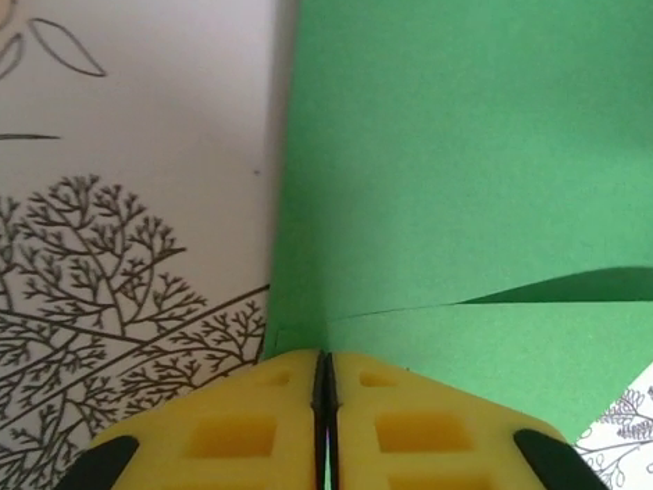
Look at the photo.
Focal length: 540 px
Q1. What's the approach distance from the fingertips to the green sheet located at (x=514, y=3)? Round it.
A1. 3 centimetres

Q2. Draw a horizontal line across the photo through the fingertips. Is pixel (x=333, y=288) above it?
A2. yes

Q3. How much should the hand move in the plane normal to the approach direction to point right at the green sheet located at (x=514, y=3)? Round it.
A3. 3 centimetres right, then 6 centimetres up

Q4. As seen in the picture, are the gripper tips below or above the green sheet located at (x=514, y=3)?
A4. below

